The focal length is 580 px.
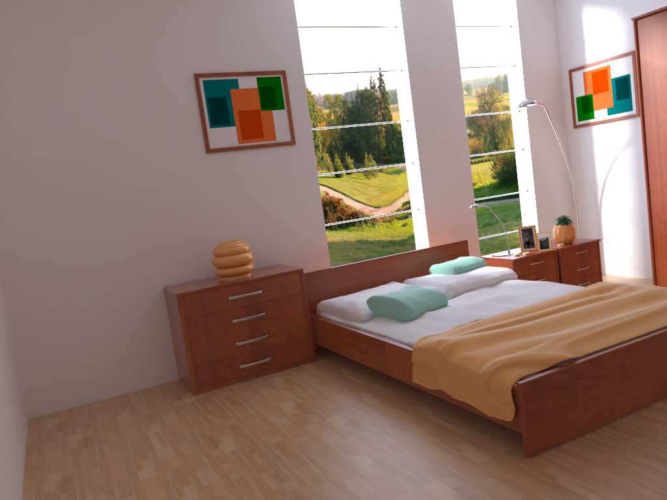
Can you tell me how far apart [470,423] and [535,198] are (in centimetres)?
310

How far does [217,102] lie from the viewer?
3.83 meters

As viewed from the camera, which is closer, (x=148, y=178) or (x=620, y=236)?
(x=148, y=178)

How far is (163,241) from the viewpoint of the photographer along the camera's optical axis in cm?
372

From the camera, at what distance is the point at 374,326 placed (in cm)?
323

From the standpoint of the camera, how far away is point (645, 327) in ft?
8.38

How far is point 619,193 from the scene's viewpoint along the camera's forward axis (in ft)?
16.1

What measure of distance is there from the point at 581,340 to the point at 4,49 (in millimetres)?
3401

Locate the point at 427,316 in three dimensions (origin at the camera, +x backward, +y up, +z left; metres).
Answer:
(-3.23, -0.37, -0.53)

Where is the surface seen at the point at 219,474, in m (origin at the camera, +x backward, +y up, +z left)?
(-2.39, -0.93, 0.47)

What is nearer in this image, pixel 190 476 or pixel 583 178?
pixel 190 476

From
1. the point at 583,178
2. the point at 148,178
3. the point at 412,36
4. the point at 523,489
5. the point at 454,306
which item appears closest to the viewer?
the point at 523,489

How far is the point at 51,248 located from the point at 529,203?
390cm

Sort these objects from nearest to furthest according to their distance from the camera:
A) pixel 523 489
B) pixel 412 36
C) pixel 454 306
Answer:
1. pixel 523 489
2. pixel 454 306
3. pixel 412 36

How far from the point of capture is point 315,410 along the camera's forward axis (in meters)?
2.94

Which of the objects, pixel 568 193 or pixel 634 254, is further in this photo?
pixel 568 193

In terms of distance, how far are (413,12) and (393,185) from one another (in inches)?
99.7

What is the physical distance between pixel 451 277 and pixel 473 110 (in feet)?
11.9

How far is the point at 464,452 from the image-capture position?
2.30 metres

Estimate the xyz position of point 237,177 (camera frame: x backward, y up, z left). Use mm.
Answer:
(-3916, 492, 651)

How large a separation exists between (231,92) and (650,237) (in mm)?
3167

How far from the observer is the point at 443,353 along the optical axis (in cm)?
256

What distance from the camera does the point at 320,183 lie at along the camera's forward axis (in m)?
6.49
